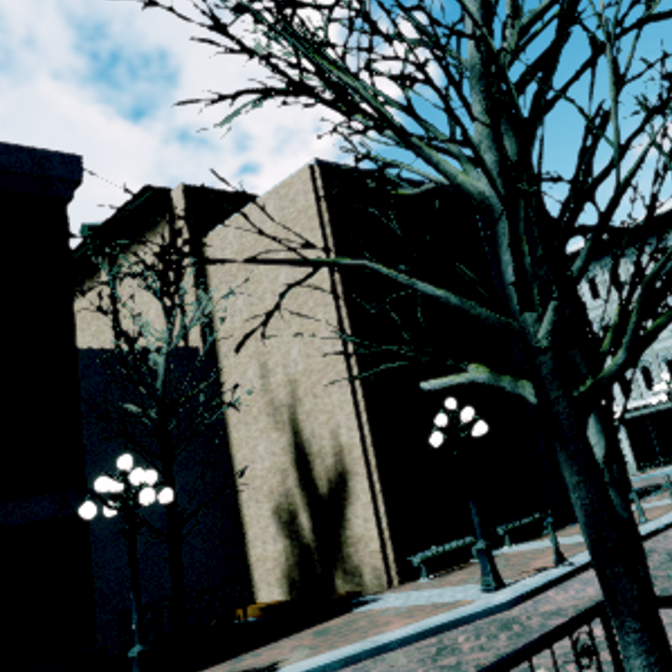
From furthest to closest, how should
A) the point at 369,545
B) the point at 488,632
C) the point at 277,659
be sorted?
the point at 369,545, the point at 277,659, the point at 488,632

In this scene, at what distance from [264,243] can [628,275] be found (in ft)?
85.7

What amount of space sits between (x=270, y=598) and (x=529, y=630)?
1271 centimetres

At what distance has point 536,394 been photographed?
13.6ft

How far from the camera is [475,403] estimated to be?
22566mm

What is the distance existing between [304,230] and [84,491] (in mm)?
9632

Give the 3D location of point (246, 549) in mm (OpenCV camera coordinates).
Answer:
(-2493, 6199, 23434)

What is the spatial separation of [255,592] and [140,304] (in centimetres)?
1077

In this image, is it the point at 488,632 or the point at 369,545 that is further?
the point at 369,545

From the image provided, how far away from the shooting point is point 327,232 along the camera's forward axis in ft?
68.4

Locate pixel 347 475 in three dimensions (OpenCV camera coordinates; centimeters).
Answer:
(44, 352, 1988)

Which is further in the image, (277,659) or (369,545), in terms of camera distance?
(369,545)

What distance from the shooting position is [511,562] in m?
17.6

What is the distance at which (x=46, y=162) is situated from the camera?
15.6 metres

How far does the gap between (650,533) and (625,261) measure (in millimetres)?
27463

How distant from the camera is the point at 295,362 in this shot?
21596 millimetres

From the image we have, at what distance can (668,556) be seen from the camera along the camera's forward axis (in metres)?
13.8

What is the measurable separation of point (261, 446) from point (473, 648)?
41.7ft

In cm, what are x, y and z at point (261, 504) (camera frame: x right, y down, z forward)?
(-201, 479, 2284)

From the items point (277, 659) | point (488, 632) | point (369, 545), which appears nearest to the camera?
point (488, 632)

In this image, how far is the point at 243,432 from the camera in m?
23.6

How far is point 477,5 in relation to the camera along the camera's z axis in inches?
167
